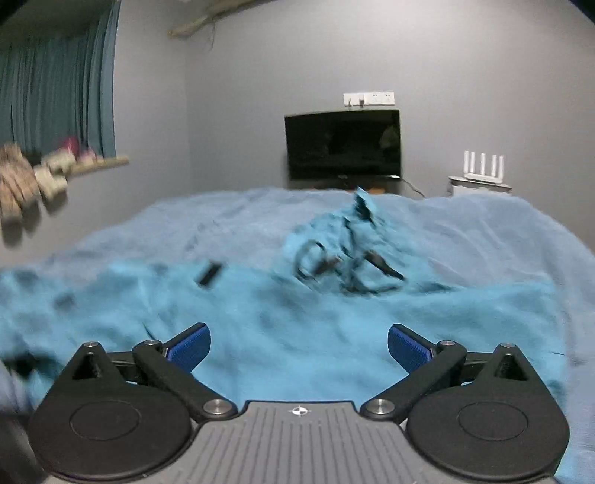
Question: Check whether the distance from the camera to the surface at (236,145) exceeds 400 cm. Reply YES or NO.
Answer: NO

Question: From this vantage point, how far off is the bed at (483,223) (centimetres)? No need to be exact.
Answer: 60

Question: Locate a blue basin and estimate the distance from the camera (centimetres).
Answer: not visible

